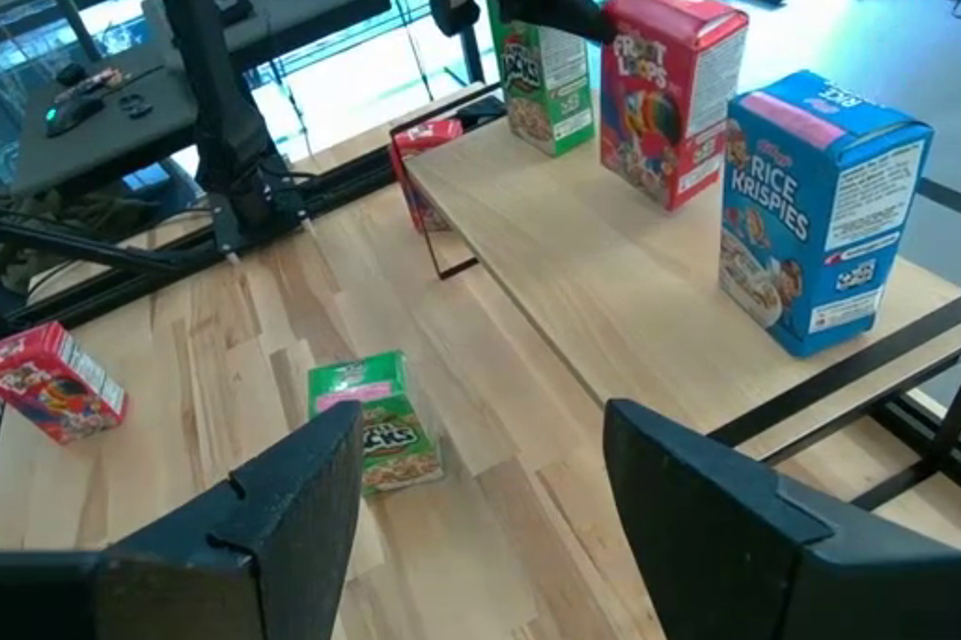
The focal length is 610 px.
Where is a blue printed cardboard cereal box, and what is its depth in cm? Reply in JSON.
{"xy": [825, 153], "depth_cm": 23.9}
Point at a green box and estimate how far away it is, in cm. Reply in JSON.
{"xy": [540, 51], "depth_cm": 44.9}
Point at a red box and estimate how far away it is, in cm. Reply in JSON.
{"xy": [672, 60], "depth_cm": 33.0}
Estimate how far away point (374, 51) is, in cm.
358.5
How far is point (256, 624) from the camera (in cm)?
6.1
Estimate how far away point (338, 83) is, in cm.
340.2
